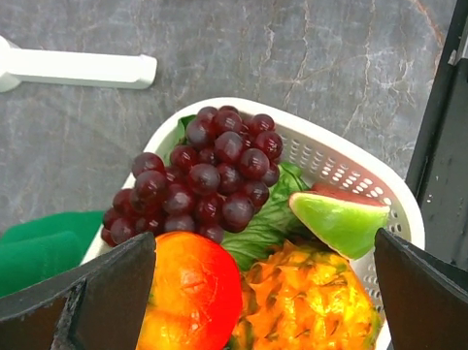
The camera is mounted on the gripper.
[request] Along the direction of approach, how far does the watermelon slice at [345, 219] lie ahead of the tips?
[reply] 61 millimetres.
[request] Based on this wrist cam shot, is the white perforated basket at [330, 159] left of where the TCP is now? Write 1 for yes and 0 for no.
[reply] 0
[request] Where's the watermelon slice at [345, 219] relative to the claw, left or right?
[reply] Right.
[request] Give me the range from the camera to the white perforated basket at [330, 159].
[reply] 323 millimetres.
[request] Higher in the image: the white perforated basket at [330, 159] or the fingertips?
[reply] The white perforated basket at [330, 159].
